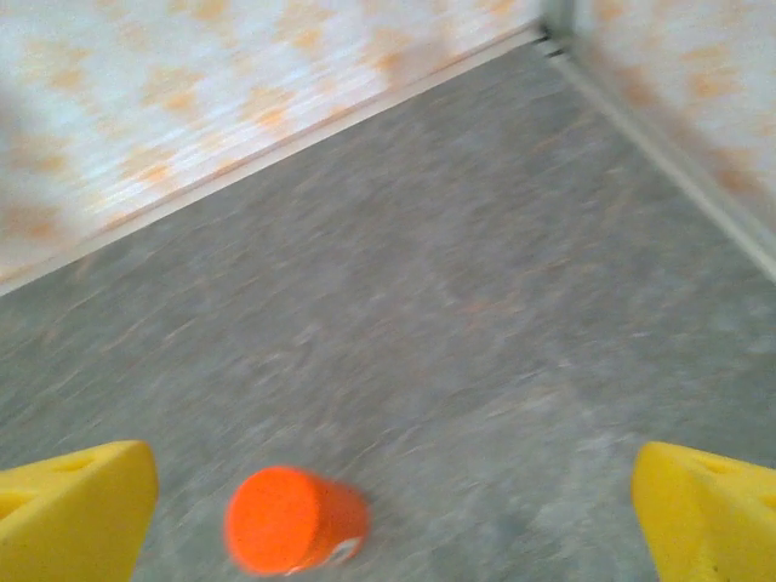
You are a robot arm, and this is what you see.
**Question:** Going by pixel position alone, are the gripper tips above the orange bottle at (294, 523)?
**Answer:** yes

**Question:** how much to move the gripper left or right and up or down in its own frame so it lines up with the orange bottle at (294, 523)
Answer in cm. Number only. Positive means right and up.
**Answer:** [-5.1, -14.1]

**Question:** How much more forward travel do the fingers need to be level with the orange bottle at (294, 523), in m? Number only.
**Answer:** 0.095

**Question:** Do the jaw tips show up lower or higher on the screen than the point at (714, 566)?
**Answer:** higher

